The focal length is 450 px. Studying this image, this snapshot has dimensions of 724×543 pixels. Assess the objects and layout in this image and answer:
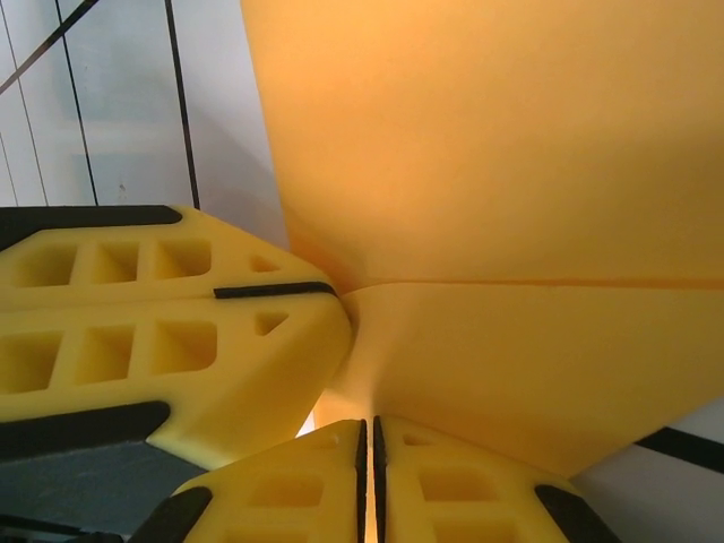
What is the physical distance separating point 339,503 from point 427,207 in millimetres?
47

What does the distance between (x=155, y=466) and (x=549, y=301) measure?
0.212ft

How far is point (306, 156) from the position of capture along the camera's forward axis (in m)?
0.094

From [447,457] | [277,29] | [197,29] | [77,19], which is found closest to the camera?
[447,457]

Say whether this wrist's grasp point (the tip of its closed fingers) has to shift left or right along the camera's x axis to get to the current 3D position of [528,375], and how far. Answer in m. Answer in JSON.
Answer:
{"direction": "right", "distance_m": 0.023}

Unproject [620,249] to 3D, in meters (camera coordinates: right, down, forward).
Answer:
(0.032, -0.003, 0.055)

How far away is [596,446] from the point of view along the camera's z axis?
0.063 m

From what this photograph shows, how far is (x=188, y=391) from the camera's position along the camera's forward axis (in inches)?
2.69

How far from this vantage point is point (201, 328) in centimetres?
7.8

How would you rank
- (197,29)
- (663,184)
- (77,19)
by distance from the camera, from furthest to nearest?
(77,19) > (197,29) > (663,184)

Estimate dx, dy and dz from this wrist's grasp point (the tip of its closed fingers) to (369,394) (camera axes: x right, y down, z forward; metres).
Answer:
(0.000, -0.009, 0.002)

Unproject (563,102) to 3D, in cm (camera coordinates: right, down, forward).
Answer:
(2.6, -2.2, 5.7)

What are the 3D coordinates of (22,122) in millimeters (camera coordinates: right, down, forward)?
(-210, -95, 273)

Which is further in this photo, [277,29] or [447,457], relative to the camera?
[277,29]

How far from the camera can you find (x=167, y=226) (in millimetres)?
91

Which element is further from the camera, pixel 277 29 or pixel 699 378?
pixel 277 29

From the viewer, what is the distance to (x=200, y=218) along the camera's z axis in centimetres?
9.4

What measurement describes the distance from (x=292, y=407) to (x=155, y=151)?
0.106m

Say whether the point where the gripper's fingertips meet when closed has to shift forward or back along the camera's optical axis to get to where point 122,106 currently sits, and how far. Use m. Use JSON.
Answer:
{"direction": "forward", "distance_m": 0.066}

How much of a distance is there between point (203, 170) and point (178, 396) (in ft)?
0.259

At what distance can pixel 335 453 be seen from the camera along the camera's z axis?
7.4 centimetres

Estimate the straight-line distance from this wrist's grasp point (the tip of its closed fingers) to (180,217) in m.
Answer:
0.062

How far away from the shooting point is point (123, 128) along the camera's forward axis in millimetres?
162

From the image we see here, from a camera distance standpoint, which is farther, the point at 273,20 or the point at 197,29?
the point at 197,29

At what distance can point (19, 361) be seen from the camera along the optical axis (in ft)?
0.233

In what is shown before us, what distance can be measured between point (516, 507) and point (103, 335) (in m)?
0.069

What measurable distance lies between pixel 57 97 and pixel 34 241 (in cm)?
17.1
